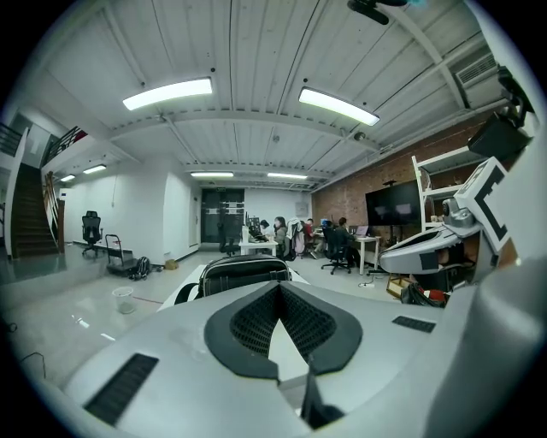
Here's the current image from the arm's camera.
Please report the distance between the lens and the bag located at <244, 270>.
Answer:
33.0 centimetres
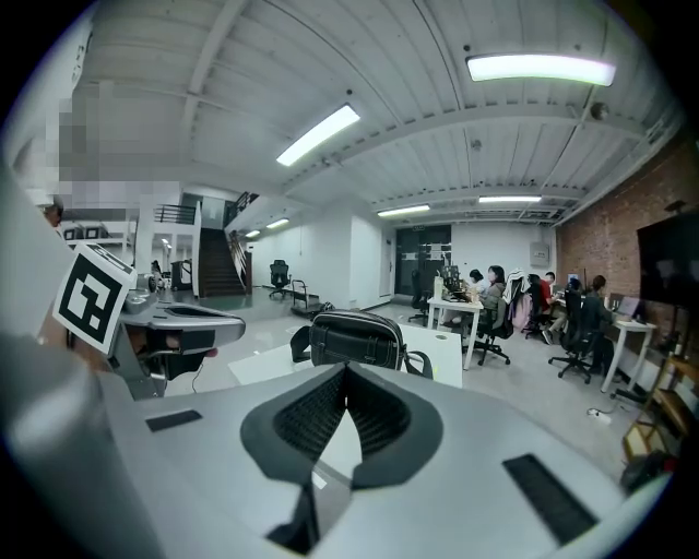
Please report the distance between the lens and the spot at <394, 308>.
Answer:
457.0 centimetres
